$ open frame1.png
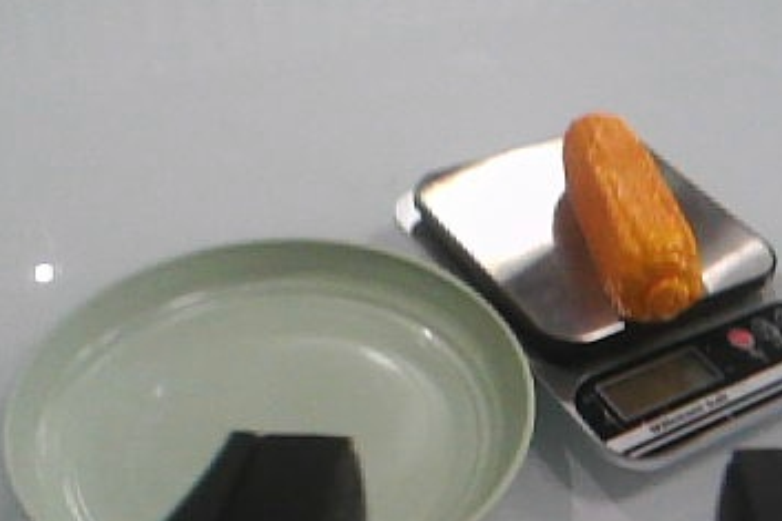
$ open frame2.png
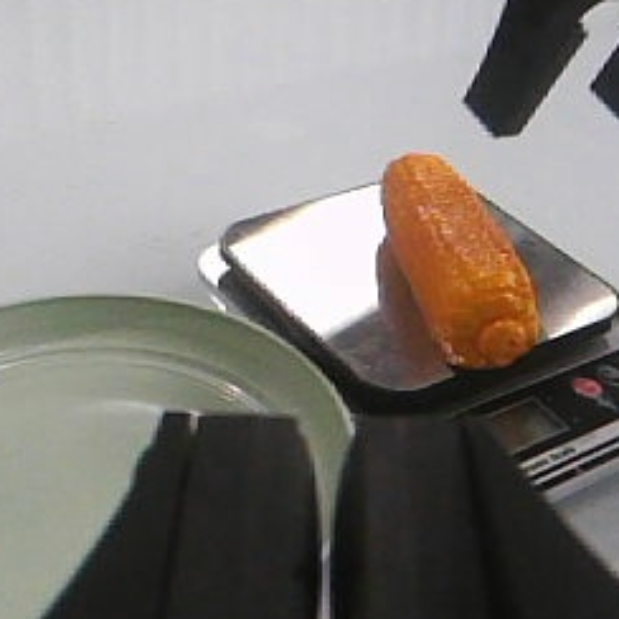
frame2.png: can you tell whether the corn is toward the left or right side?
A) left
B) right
B
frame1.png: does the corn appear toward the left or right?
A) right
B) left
A
